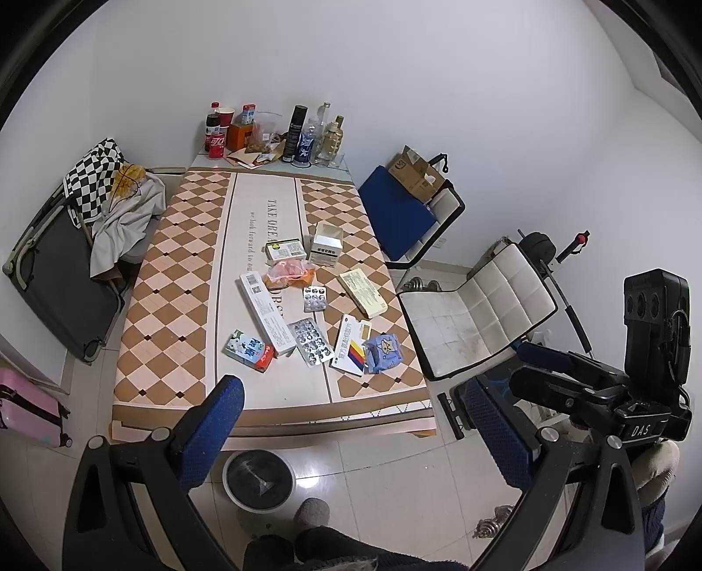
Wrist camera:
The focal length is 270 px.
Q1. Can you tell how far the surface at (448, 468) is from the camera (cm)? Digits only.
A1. 113.5

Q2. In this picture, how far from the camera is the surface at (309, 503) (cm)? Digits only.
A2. 83.5

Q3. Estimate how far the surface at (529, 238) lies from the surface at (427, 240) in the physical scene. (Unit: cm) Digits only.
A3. 84.0

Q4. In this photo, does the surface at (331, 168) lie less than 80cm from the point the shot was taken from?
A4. no

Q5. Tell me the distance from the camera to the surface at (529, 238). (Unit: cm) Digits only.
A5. 142.9

